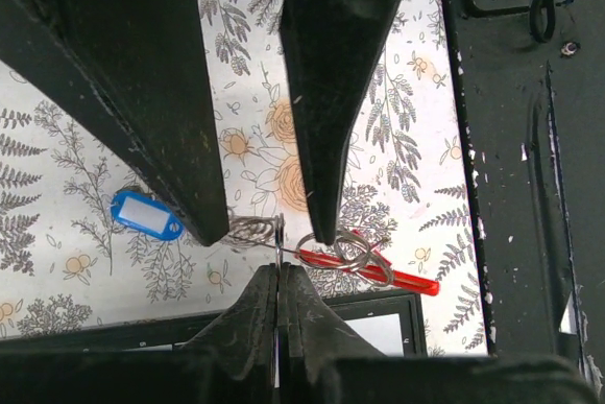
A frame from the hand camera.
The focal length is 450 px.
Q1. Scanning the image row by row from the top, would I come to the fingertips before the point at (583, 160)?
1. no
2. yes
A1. 1

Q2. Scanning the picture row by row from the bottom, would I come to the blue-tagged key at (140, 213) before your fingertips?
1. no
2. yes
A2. 1

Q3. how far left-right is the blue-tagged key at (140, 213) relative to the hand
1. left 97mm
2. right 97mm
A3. 1

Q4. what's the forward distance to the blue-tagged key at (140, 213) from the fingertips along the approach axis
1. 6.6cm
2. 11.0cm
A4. 2

